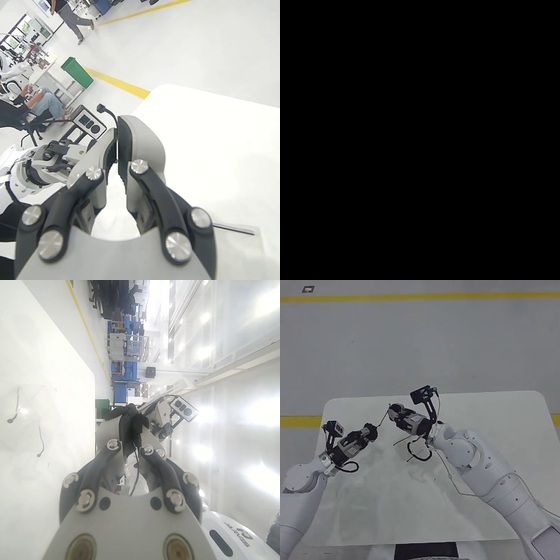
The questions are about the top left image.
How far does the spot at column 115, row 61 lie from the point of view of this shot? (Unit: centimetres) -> 253
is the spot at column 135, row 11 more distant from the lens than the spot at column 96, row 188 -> Yes.
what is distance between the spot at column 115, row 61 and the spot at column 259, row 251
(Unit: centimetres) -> 272
